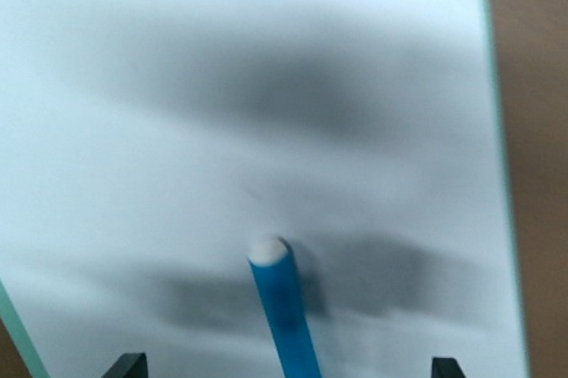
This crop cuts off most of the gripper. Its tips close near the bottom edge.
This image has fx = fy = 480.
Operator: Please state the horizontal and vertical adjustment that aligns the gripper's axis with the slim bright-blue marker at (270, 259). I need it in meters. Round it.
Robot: Go 0.01 meters left and 0.03 meters up.
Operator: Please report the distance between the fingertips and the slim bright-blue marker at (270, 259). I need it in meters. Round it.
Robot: That's about 0.04 meters.
